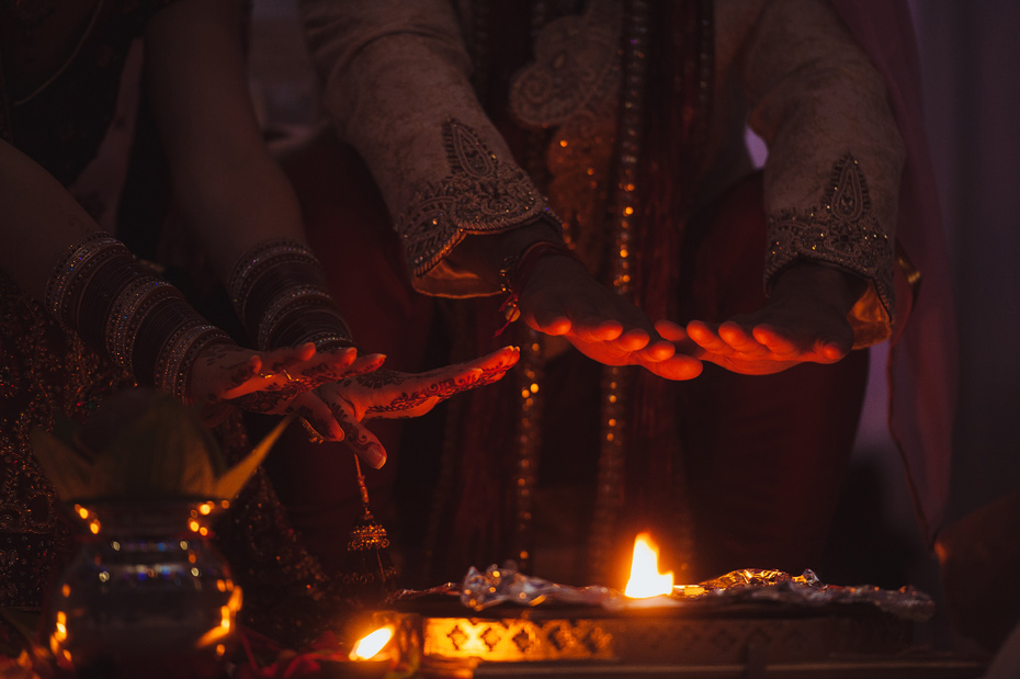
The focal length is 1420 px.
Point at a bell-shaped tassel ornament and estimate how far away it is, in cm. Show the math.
Location: (367, 556)
Endpoints: (355, 455), (372, 607)
Size in the image = sqrt((372 - 355)**2 + (607 - 455)**2) = 153 px
Physical size ~ 12.9 cm
Distance = focal length * physical size / size in the image = 1420 * 12.9 / 153 = 119.7 cm
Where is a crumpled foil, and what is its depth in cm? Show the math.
Location: (680, 597)
Endpoints: (399, 592), (930, 597)
Size in the image = sqrt((930 - 399)**2 + (597 - 592)**2) = 531 px
Physical size ~ 39.1 cm
Distance = focal length * physical size / size in the image = 1420 * 39.1 / 531 = 104.6 cm
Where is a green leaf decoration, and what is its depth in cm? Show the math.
Location: (144, 453)
Endpoints: (34, 451), (264, 457)
Size in the image = sqrt((264 - 34)**2 + (457 - 451)**2) = 230 px
Physical size ~ 15.3 cm
Distance = focal length * physical size / size in the image = 1420 * 15.3 / 230 = 94.5 cm
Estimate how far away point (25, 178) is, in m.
1.317
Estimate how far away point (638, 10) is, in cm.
165.7
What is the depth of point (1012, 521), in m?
1.516
